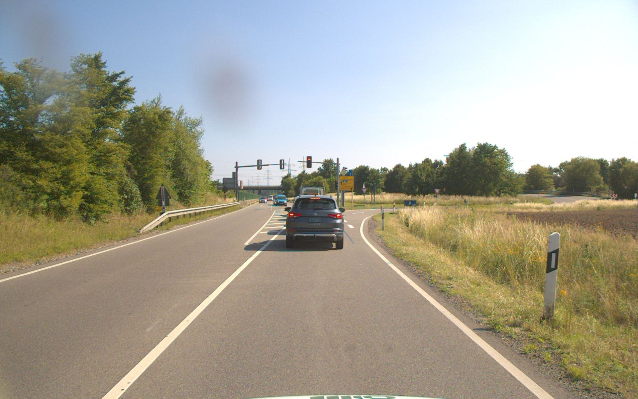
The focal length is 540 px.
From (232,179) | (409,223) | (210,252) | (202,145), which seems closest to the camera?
(210,252)

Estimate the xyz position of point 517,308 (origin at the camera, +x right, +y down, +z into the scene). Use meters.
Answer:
(2.64, 1.46, 7.32)

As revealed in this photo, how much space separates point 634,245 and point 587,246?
121cm

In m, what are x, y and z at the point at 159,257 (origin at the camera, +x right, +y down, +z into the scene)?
(-4.17, 1.47, 13.62)

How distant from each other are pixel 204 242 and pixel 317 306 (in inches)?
430

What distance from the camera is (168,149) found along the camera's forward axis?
4276cm

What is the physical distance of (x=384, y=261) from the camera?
44.2 ft

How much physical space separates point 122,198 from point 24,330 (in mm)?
24319

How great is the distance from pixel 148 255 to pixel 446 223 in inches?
490

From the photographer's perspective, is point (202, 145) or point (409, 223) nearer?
point (409, 223)

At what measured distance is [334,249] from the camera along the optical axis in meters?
16.1

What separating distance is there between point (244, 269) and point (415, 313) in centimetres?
507

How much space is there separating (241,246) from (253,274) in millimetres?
6425

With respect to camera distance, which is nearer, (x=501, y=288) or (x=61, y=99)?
(x=501, y=288)

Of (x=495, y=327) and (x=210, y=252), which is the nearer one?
(x=495, y=327)

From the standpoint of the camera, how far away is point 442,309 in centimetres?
747

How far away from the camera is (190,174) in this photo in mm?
45838

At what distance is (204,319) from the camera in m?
6.73

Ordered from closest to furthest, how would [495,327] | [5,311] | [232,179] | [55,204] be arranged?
[495,327], [5,311], [55,204], [232,179]

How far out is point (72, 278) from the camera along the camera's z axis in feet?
32.6

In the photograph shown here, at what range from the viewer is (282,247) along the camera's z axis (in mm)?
16597

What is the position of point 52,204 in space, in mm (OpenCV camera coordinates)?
(-10495, 294, 20680)

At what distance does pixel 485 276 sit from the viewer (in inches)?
453
